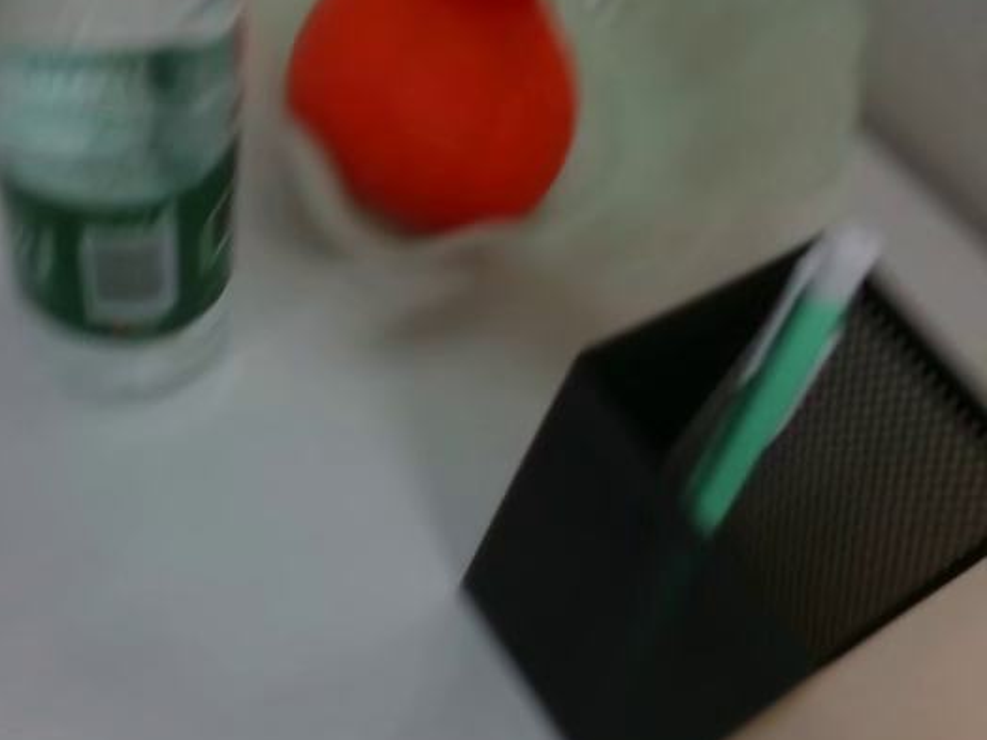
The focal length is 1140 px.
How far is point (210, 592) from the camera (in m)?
0.299
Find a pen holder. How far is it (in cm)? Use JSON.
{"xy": [724, 607], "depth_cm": 20.5}
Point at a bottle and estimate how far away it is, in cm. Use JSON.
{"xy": [123, 193], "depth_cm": 25.4}
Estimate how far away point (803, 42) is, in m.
0.367
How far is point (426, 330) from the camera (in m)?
0.350
